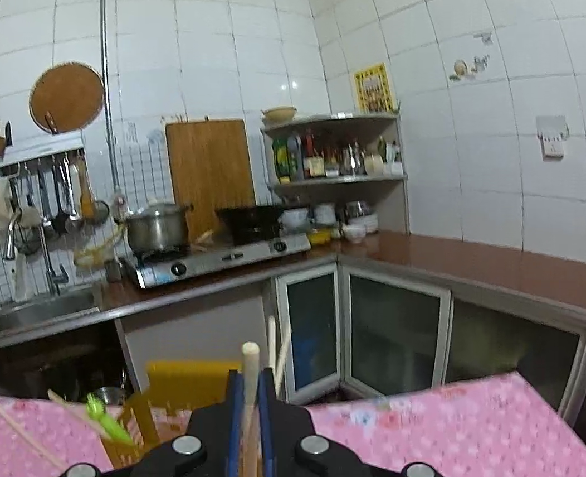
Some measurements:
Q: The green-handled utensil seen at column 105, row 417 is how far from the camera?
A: 23.3cm
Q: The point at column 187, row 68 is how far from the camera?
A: 160.2cm
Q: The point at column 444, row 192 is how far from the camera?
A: 158.4cm
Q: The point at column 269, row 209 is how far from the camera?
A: 145.0cm
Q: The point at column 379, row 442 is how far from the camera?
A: 37.2cm
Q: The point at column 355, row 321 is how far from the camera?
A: 144.6cm
